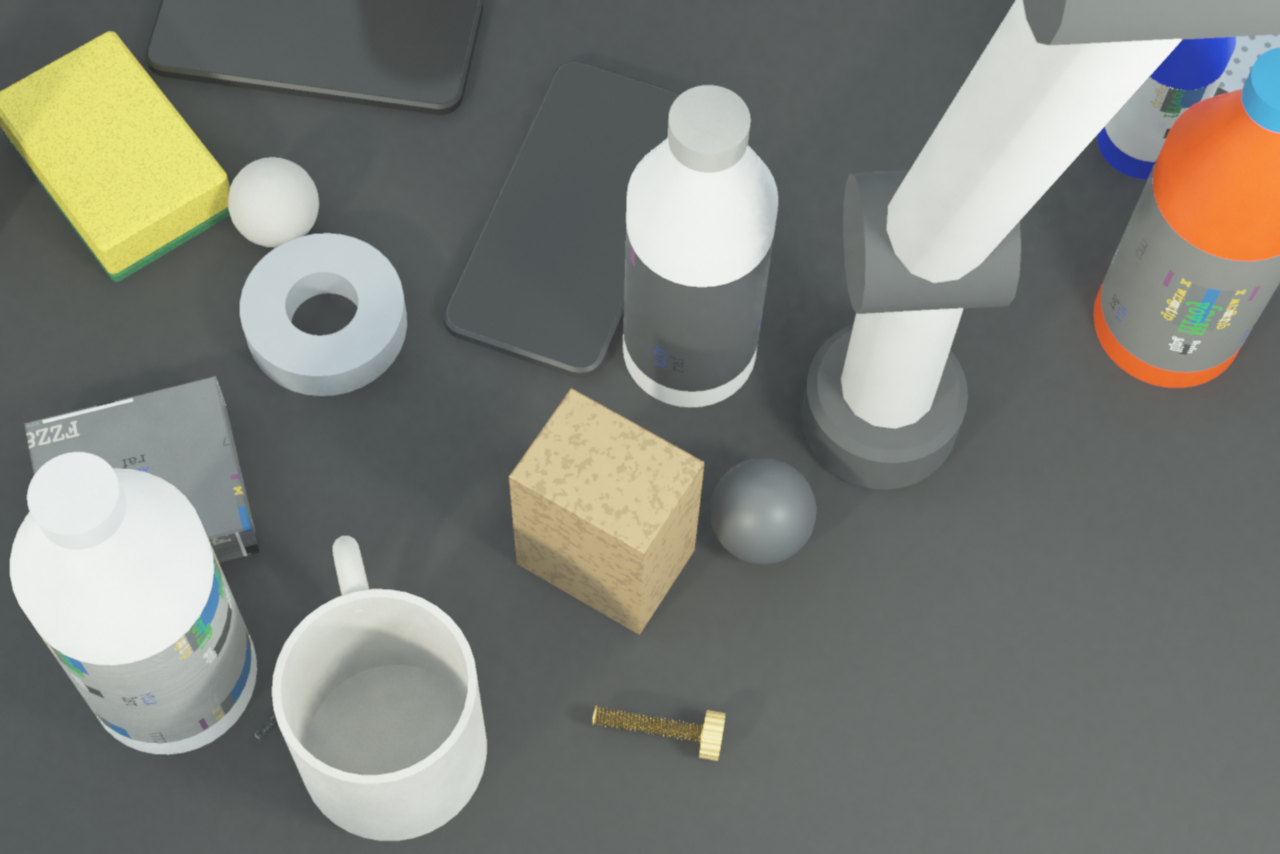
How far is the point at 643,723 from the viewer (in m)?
0.84

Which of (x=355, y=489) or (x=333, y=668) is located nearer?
(x=333, y=668)

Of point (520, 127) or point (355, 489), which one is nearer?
point (355, 489)

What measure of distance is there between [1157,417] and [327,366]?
14.28 inches

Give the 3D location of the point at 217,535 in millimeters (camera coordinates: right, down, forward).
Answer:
(-173, 44, 859)

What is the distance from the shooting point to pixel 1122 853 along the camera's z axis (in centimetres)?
83.6

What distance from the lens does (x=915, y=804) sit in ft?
2.77

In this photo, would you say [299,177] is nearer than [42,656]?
No

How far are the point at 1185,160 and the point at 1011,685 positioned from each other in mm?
224

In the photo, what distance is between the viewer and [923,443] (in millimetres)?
874

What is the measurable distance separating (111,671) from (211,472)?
0.445 feet

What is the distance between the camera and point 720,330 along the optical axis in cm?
85.8

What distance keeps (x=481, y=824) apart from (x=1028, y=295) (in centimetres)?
34.1

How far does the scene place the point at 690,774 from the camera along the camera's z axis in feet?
2.78

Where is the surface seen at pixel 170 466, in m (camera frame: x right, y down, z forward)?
(-0.195, 0.016, 0.871)

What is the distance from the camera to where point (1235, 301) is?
0.86m

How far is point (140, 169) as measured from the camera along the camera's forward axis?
93.0cm
